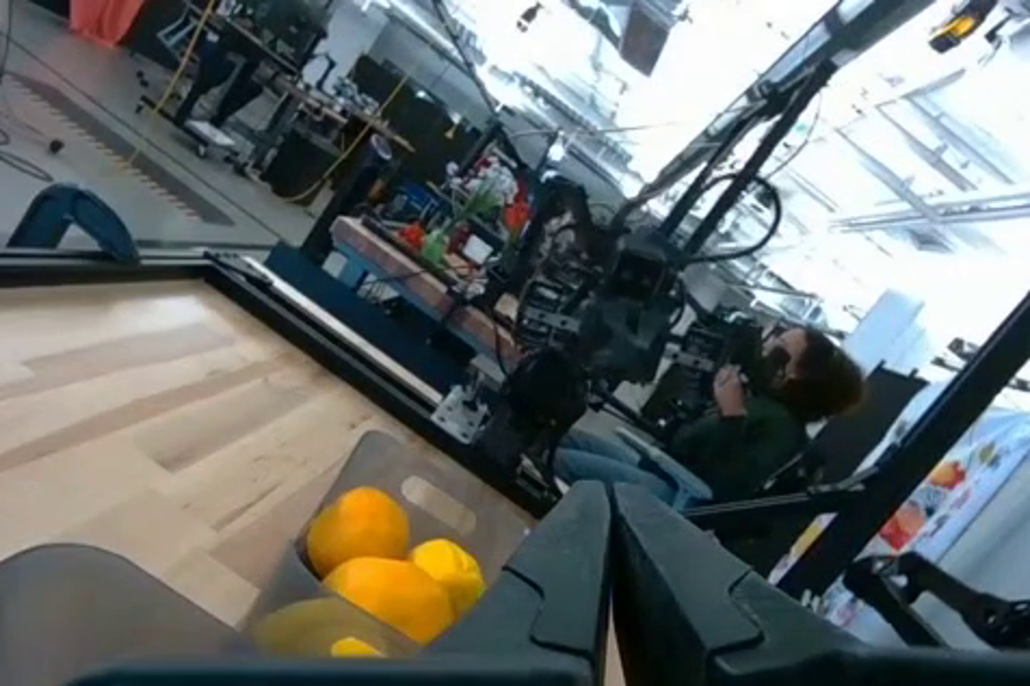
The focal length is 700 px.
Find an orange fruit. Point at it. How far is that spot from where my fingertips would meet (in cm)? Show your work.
Where the fingertips would meet: at (614, 518), depth ≈ 11.0 cm
Orange fruit: at (360, 529), depth ≈ 41.7 cm
Ahead = object depth - fingertip depth = 41.7 - 11.0 = 30.7 cm
Right of the fingertips ≈ -12.3 cm
Down from the fingertips ≈ 6.0 cm
Straight-line distance = √(ahead² + right² + down²) = √(30.7² + (-12.3)² + 6.0²) = 33.6 cm
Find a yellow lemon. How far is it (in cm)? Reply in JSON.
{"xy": [455, 561], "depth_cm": 45.4}
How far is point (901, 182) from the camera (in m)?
4.616
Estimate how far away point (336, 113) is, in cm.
506.5
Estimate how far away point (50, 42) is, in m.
4.774
